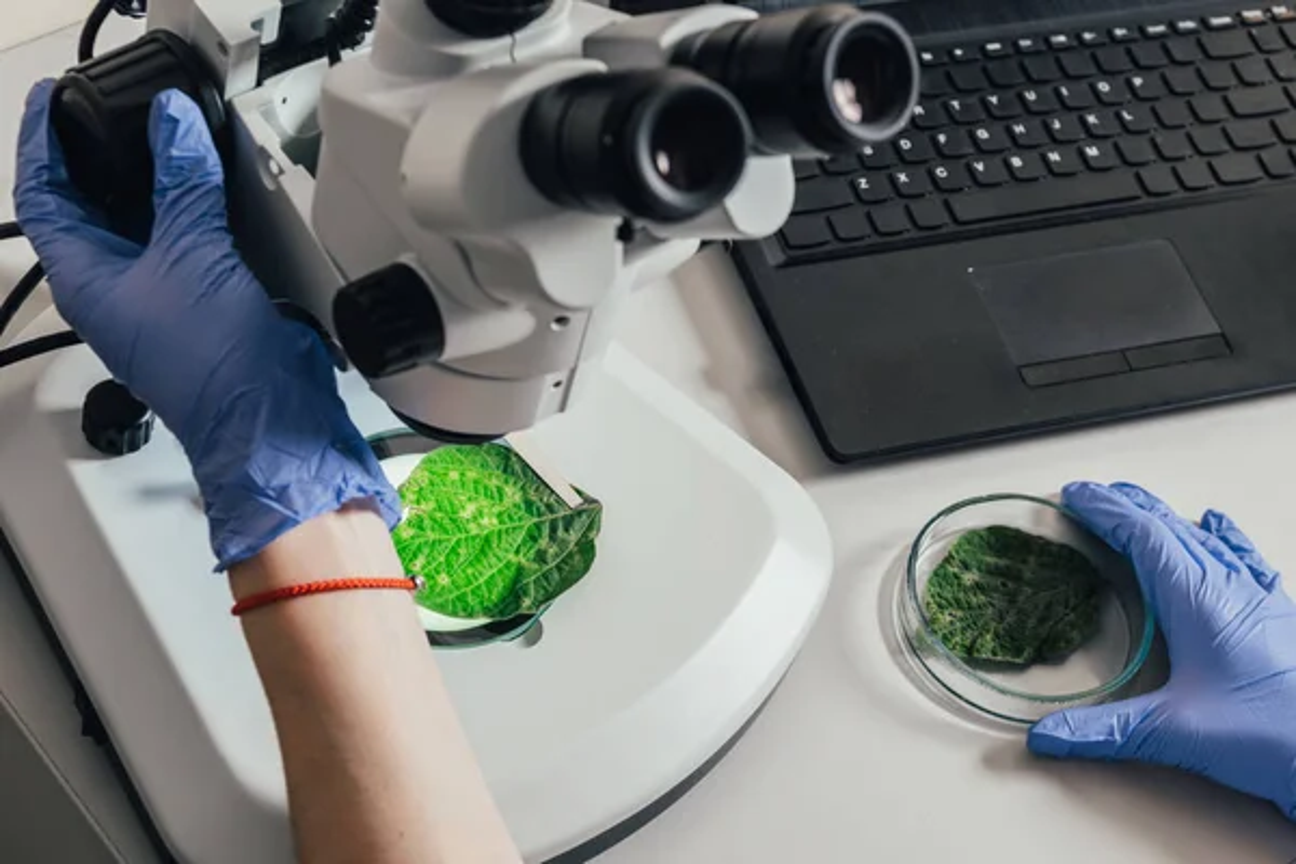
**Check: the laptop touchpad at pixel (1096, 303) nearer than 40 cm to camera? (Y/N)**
N

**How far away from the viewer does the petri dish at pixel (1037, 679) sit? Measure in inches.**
approximately 33 in

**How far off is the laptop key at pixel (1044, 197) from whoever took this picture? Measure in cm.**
approximately 98 cm

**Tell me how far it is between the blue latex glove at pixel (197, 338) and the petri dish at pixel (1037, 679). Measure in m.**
approximately 0.36 m

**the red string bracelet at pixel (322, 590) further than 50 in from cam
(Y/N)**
N

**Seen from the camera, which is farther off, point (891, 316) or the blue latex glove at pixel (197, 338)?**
point (891, 316)

